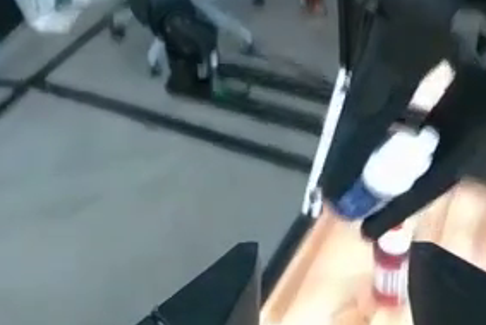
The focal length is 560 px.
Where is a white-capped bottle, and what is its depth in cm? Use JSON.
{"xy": [400, 160], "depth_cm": 17.7}
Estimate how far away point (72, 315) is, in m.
1.536
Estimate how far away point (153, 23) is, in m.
0.655
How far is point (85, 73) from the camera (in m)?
2.344
